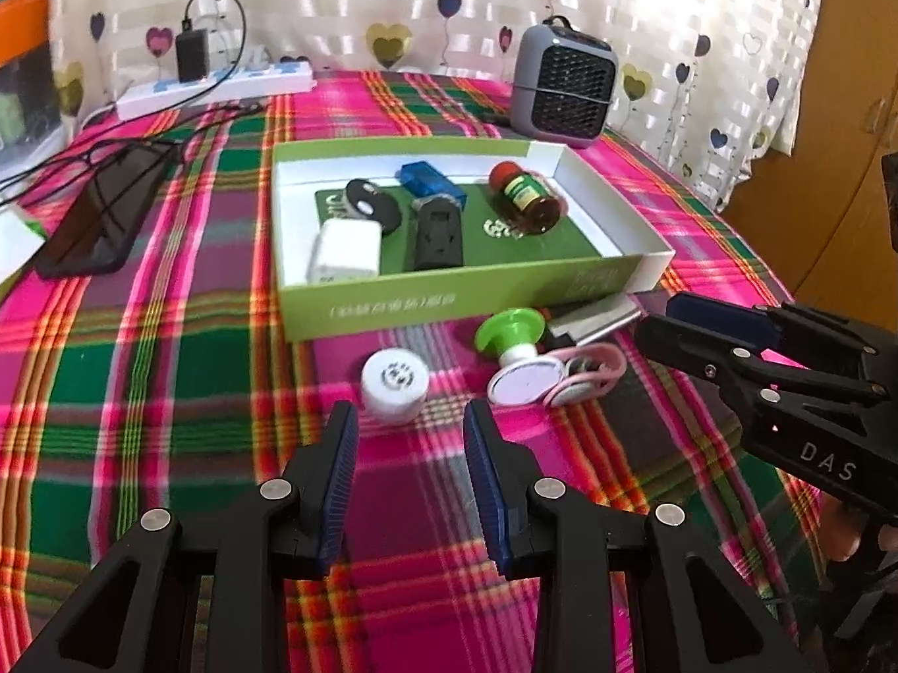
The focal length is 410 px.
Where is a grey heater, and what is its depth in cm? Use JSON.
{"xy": [562, 87], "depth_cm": 35.1}
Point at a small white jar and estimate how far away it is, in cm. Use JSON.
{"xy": [394, 384], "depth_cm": 15.6}
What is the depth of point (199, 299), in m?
0.196
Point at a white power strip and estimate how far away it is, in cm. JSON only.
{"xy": [221, 93], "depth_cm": 40.3}
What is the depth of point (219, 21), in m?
0.414
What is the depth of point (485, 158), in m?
0.304
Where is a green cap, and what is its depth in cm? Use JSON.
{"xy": [511, 337], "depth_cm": 17.3}
